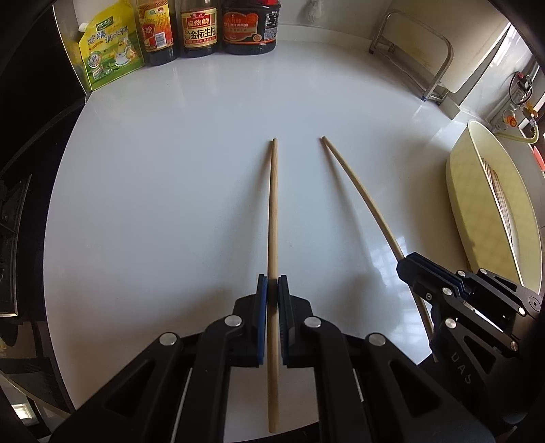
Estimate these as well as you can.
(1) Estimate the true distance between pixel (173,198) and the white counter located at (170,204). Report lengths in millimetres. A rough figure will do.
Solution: around 6 millimeters
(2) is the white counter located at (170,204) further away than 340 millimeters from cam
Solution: no
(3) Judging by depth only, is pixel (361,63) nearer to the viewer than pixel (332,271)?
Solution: no
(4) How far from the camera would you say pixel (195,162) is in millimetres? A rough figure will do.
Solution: around 181 millimeters
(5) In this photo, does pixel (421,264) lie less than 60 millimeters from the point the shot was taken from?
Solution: no
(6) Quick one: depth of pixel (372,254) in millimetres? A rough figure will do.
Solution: around 167 millimeters
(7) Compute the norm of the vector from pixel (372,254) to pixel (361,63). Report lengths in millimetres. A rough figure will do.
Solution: around 420 millimeters
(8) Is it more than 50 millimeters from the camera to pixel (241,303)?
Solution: yes
